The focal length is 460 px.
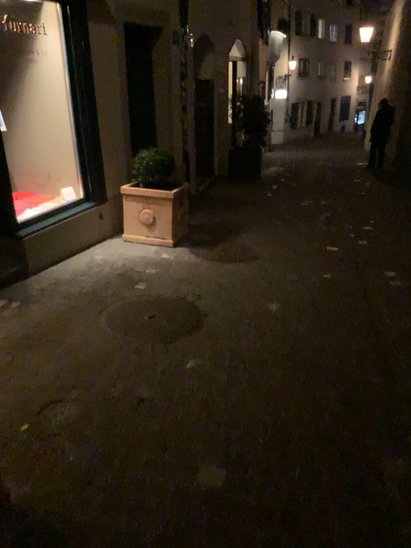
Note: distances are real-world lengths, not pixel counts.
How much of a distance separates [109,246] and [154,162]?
930 mm

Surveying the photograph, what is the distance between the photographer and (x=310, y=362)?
102 inches

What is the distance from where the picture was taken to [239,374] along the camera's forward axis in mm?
2463

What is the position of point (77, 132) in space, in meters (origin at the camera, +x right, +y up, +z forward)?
(-1.21, 1.28, 4.33)

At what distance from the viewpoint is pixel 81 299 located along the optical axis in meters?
3.31

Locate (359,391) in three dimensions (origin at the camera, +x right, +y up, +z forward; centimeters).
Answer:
(79, -63, 232)

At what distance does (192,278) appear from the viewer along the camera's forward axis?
3744mm

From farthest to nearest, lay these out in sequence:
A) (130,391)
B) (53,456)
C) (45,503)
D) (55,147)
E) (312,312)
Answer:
(55,147)
(312,312)
(130,391)
(53,456)
(45,503)

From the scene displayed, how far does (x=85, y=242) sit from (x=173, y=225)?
885mm

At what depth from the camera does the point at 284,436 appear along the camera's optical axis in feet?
6.58

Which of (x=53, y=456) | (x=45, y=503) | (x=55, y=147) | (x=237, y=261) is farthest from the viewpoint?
(x=55, y=147)

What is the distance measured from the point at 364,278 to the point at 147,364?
213 centimetres

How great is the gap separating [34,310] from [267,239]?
8.27ft

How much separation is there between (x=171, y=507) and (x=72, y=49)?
3.88 m

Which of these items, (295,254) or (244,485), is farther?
(295,254)

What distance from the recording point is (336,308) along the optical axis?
3.25m

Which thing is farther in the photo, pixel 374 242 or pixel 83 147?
pixel 374 242

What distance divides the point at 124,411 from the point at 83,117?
10.1ft

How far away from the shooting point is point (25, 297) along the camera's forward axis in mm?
3334

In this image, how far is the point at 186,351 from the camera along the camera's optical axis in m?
2.69

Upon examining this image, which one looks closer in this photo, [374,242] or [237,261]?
[237,261]

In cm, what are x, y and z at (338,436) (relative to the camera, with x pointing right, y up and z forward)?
(59, -74, 201)

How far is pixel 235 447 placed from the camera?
1.94 metres
